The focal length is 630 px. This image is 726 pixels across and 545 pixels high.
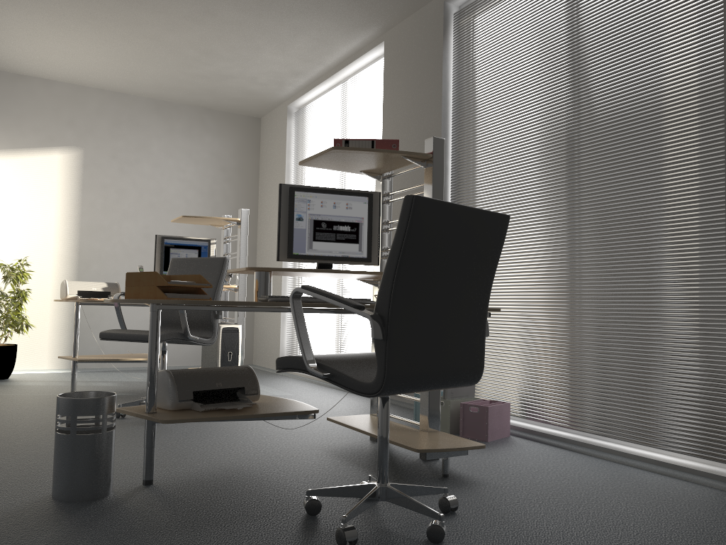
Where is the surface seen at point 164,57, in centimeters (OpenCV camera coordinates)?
(-184, -199, 582)

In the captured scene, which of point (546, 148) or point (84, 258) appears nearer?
point (546, 148)

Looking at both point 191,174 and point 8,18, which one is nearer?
point 8,18

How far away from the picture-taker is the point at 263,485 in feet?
8.28

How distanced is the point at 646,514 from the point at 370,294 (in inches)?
128

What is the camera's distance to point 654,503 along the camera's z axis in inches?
94.5

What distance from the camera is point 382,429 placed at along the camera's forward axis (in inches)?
84.1

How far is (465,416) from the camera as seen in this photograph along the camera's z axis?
3563 mm

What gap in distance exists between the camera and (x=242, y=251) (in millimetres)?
5475

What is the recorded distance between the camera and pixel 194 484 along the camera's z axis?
98.8 inches

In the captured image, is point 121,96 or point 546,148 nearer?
point 546,148

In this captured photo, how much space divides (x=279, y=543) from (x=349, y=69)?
4.77m

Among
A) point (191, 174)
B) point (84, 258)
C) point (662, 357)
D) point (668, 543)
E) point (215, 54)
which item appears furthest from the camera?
point (191, 174)

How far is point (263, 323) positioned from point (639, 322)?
4843 mm

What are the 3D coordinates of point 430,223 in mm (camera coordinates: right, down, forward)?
(200, -145, 1856)

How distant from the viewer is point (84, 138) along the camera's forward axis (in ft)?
21.7

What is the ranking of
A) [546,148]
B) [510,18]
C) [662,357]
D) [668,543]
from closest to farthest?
1. [668,543]
2. [662,357]
3. [546,148]
4. [510,18]

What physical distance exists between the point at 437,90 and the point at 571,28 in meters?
1.17

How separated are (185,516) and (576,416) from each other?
2163 millimetres

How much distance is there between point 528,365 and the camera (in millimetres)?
3718

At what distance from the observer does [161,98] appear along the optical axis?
6994 millimetres

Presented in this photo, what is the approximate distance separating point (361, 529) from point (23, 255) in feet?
18.1

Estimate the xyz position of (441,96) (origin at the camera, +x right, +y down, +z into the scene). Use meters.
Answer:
(0.56, -1.25, 4.47)
